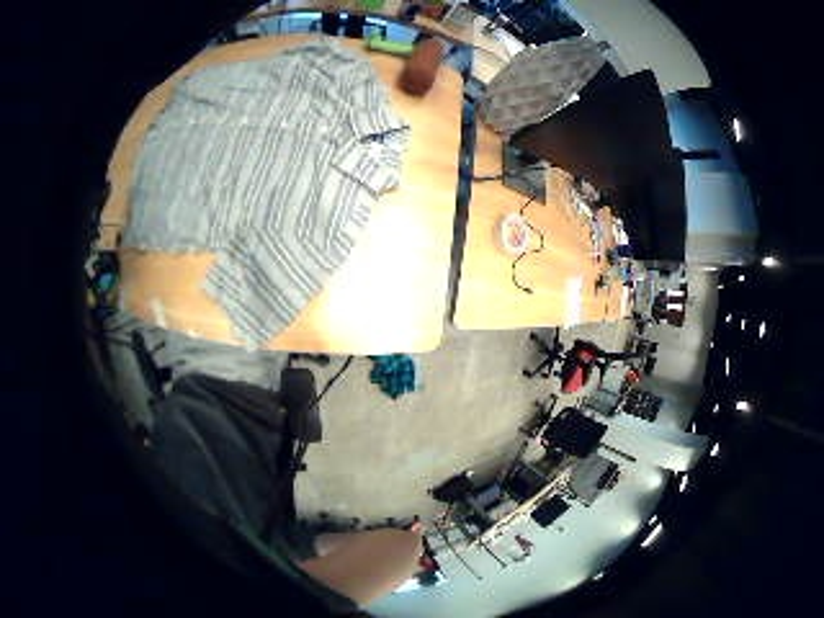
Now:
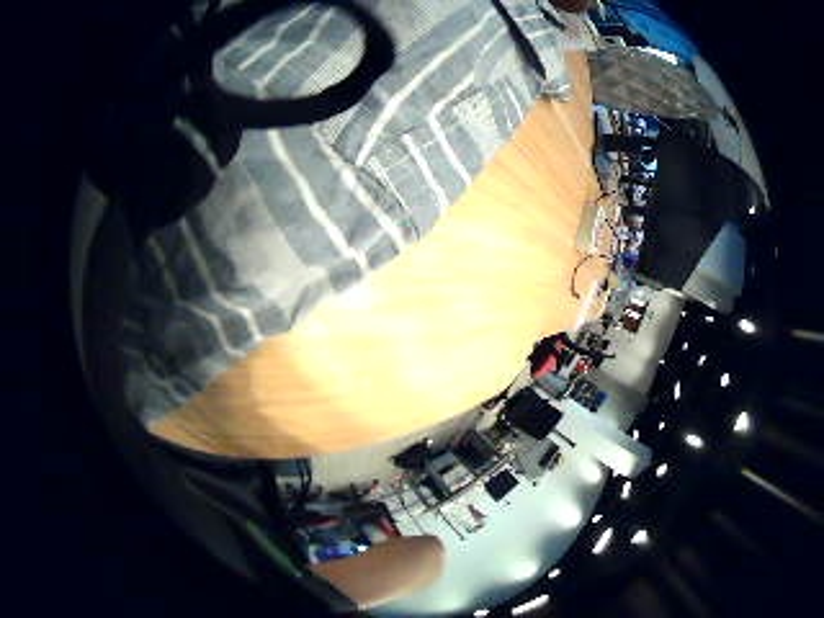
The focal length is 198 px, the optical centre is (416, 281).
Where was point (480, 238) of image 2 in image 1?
[356, 261]
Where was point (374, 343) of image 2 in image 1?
[325, 293]
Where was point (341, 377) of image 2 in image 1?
[317, 303]
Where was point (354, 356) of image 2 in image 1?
[320, 296]
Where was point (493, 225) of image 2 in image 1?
[362, 256]
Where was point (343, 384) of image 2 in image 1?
[318, 306]
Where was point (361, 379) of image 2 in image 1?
[323, 305]
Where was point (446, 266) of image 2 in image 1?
[345, 271]
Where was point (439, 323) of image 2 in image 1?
[347, 289]
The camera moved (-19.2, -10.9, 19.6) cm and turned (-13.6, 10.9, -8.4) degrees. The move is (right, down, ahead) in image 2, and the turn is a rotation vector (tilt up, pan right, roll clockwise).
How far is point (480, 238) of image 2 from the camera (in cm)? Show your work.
In image 1: (356, 261)
Lens distortion: small
With the camera's turn undone = (356, 261) rotated by (13.6, -10.9, 8.4) degrees = (314, 194)
Parallax in x = 314 − 480 = -166 px
Pixels from centre = 314 − 416 = -102 px
Depth = (focal length × move right − pixels from centre × move ahead) ÷ parallax = (198 × (-19.2) − (-102) × 19.6) ÷ (-166) = (-3801.6 − (-1999.2)) ÷ (-166) = -1802.4 ÷ (-166) = 10.9 cm
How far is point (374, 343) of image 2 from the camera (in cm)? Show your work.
In image 1: (325, 293)
Lens distortion: small
With the camera's turn undone = (325, 293) rotated by (13.6, -10.9, 8.4) degrees = (274, 226)
Parallax in y = 226 − 343 = -117 px
Pixels from centre = 226 − 281 = -55 px
Depth = (focal length × move down − pixels from centre × move ahead) ÷ parallax = (198 × (-10.9) − (-55) × 19.6) ÷ (-117) = (-2158.2 − (-1078)) ÷ (-117) = -1080.2 ÷ (-117) = 9.2 cm
